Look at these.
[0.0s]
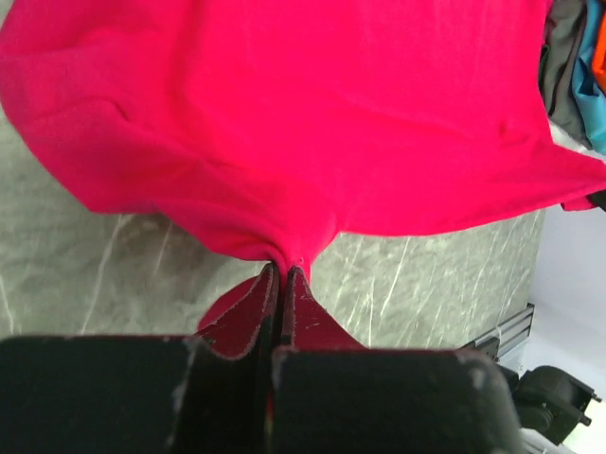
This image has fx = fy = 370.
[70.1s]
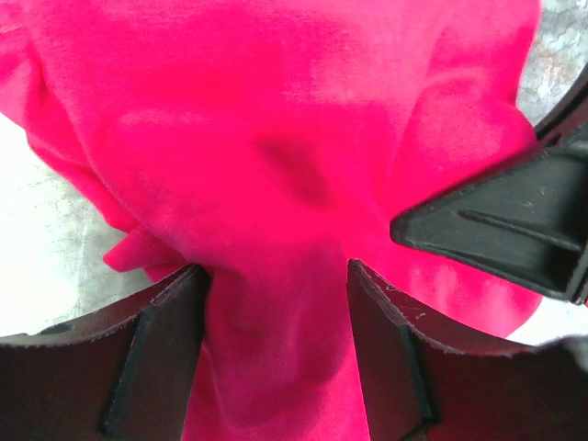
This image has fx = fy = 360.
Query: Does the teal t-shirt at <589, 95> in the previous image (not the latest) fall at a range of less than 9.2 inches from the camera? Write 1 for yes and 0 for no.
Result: 0
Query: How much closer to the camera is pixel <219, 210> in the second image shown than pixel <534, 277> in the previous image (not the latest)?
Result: 24.0 inches
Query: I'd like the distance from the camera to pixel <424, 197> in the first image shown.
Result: 12.7 inches
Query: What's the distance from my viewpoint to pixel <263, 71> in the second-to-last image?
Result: 9.3 inches
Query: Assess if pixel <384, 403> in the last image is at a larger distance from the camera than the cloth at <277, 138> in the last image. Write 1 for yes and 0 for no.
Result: 0
